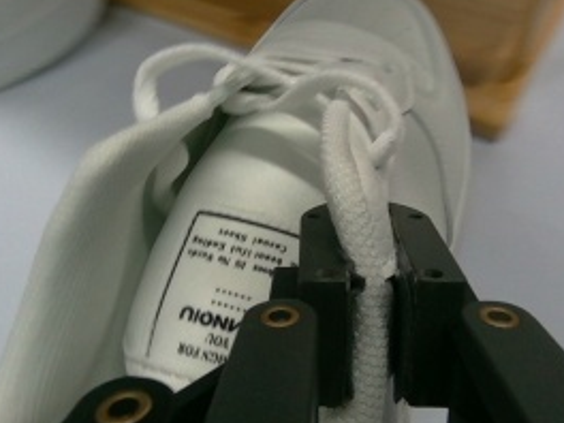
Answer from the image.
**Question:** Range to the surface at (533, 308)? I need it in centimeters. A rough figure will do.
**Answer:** Close to 17 cm.

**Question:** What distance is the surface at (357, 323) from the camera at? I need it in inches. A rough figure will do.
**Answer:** The surface at (357, 323) sits about 3 in away.

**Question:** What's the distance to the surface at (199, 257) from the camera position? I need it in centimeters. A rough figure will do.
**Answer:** Its depth is about 11 cm.

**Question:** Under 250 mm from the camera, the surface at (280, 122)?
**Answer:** yes

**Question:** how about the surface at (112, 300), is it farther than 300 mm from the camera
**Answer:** no

